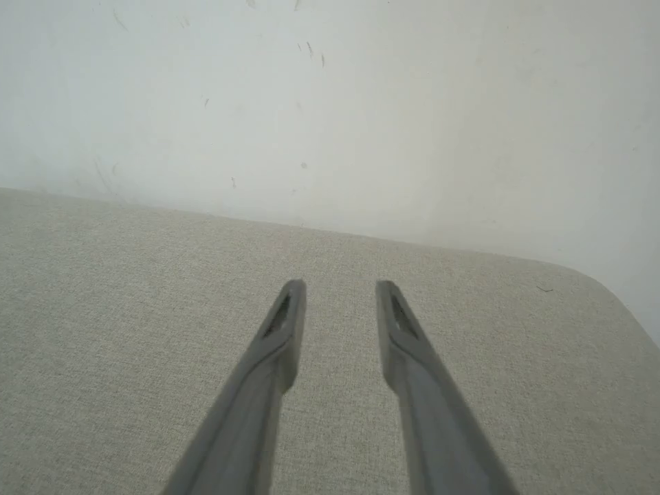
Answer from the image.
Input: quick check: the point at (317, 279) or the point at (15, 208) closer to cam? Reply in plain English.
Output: The point at (317, 279), by the look of it.
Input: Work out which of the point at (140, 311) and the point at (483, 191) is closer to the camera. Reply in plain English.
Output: The point at (140, 311).
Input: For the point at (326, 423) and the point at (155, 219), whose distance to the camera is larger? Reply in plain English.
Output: It would be the point at (155, 219).
